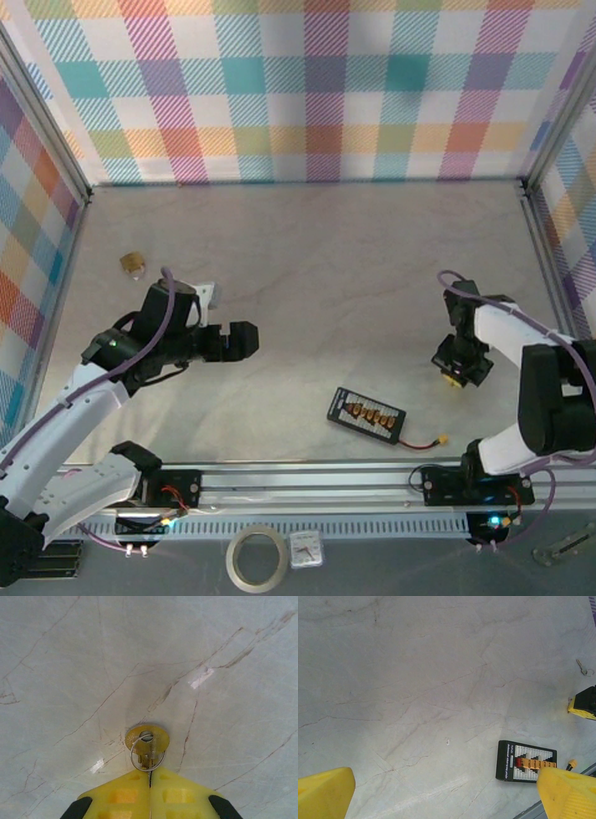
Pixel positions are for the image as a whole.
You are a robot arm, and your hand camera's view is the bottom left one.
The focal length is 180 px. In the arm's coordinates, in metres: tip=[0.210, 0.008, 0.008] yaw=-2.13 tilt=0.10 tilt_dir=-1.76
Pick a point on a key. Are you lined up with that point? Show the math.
Key: at (146, 740)
Spot straight below the gripper: (149, 774)
Offset right in the image ≈ -0.001 m
Offset up in the image ≈ 0.022 m
Image right, in the arm's axes = (cos(yaw), sin(yaw)) = (cos(-2.13), sin(-2.13)) = (-0.531, -0.848)
Image up, in the arm's axes = (-sin(yaw), cos(yaw)) = (0.848, -0.531)
Move = offset right × image right + offset up × image up = -0.001 × (-0.531, -0.848) + 0.022 × (0.848, -0.531) = (0.019, -0.011) m
Target = tip + move = (0.210, 0.008) + (0.019, -0.011) = (0.229, -0.003) m
Distance to move = √(0.019² + (-0.011)²) = 0.022 m
Lined up (within 0.02 m)? 0.022 ≥ 0.02, so no
